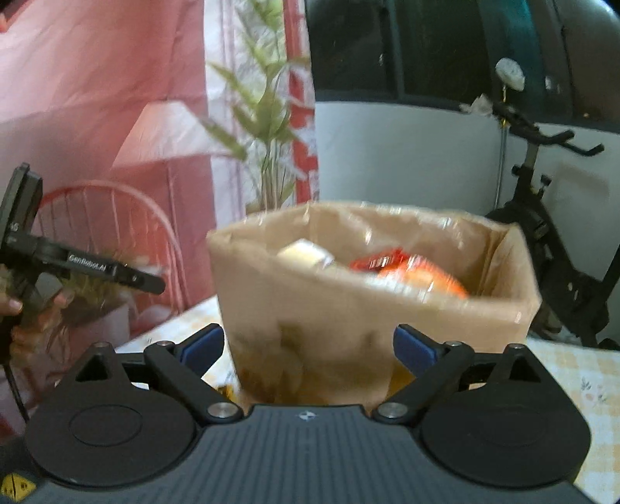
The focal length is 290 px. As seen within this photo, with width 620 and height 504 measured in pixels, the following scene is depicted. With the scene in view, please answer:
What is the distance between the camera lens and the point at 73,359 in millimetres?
386

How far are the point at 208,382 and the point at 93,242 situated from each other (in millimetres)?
314

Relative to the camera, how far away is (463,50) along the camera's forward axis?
1175mm

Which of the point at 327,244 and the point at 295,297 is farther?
the point at 327,244

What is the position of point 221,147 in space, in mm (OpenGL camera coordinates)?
(-191, 242, -589)

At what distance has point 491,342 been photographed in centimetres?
14.4

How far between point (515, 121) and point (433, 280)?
1.13m

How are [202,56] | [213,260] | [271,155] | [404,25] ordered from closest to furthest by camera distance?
[213,260], [202,56], [271,155], [404,25]

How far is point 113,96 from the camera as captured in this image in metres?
0.37

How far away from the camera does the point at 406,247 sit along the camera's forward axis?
14.00 inches

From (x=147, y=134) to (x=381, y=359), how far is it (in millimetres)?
528

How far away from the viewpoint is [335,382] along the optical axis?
23.5 centimetres

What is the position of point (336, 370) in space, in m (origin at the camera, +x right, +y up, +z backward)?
(0.024, -0.096, -0.231)

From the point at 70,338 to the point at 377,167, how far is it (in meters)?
1.22

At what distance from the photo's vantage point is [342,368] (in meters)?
0.23

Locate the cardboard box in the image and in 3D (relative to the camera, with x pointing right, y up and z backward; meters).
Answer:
(349,318), at (0.030, -0.043, -0.201)

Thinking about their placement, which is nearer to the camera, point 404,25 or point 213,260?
point 213,260

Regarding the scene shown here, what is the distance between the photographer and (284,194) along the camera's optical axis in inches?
30.75
